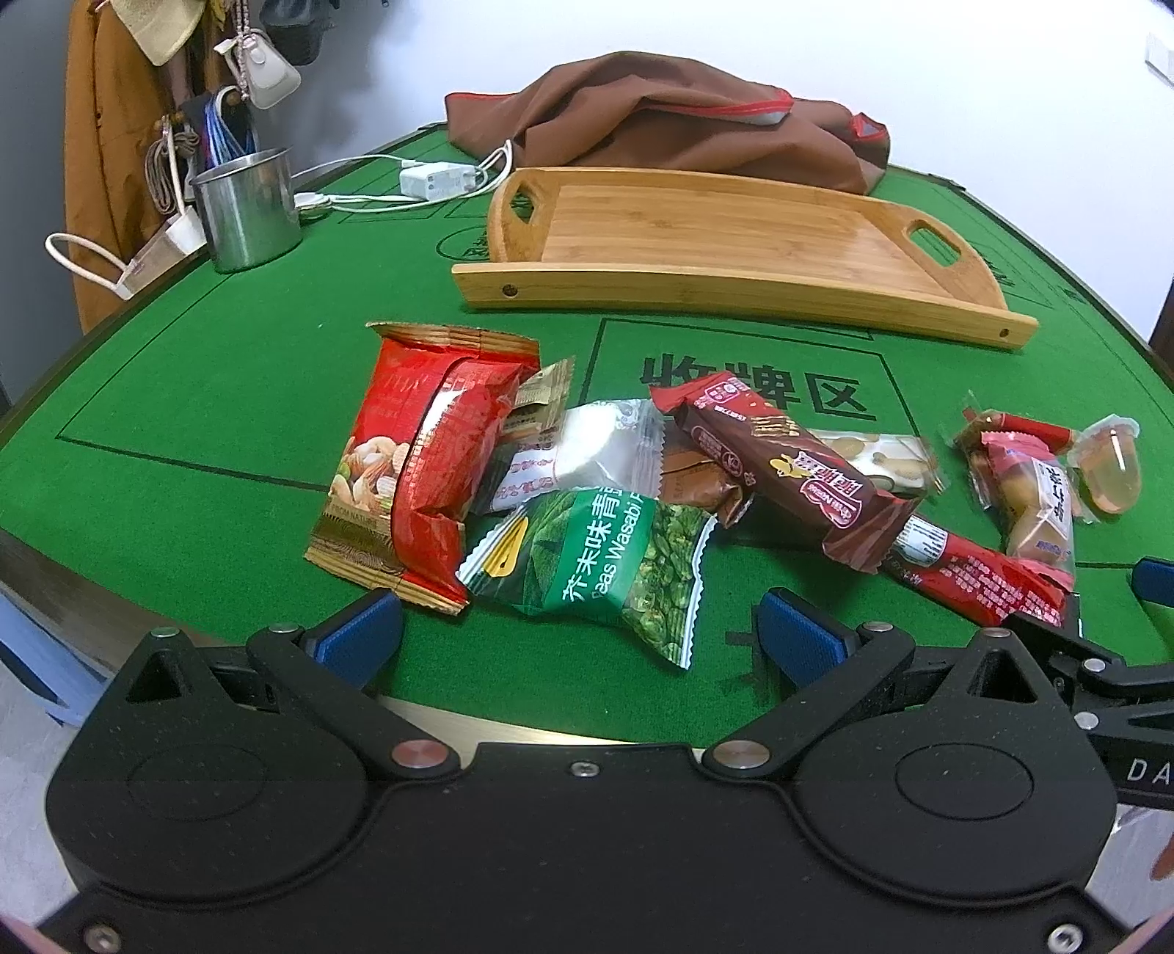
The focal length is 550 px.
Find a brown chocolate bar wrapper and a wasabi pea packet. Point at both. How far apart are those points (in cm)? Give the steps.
Brown chocolate bar wrapper: pixel (833, 505), depth ≈ 14.3 cm
Wasabi pea packet: pixel (601, 555), depth ≈ 14.5 cm
Offset across the image ≈ 6.7 cm
Depth offset = 14.5 - 14.3 = 0.2 cm
Distance = √(offset across the image² + depth offset²) = √(6.7² + 0.2²) = 6.7 cm
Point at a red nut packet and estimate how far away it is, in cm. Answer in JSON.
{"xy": [984, 584], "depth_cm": 14.3}
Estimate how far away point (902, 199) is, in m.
0.579
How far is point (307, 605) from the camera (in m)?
0.156
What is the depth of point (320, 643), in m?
0.097
